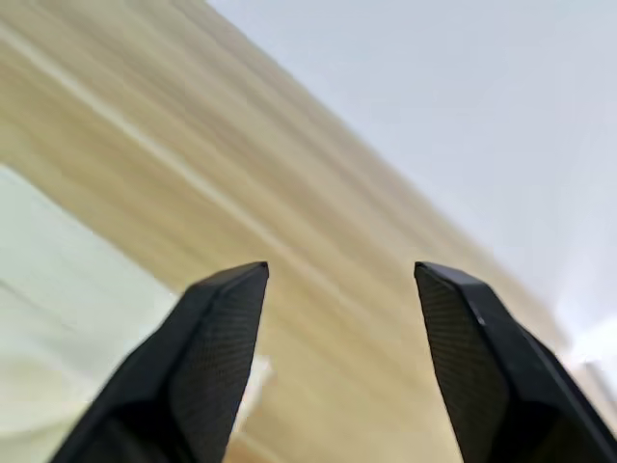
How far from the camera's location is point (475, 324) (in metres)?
0.061

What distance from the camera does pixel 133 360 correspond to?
0.058 m

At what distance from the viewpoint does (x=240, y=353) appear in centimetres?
7.9

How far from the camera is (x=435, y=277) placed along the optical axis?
0.082 meters

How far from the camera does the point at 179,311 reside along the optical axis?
0.208ft

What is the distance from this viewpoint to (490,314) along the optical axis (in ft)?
0.205
